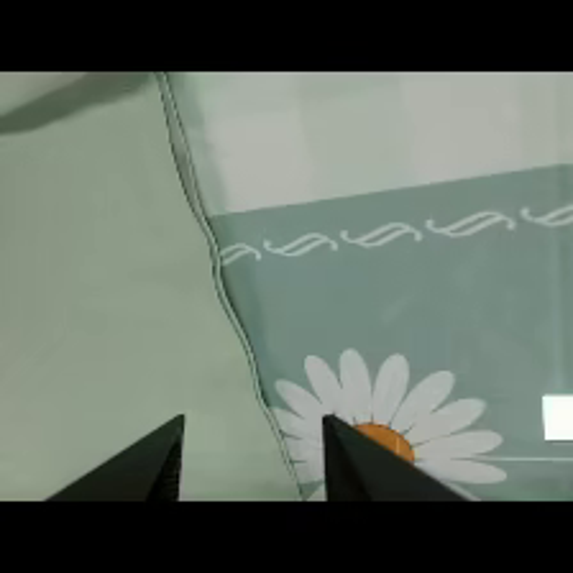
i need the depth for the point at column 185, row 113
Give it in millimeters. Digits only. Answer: 256
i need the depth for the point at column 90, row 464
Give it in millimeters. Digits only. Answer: 388
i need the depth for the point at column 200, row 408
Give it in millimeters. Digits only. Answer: 336
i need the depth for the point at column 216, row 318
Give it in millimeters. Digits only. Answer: 304
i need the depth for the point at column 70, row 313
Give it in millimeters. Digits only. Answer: 330
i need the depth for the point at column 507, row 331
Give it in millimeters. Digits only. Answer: 263
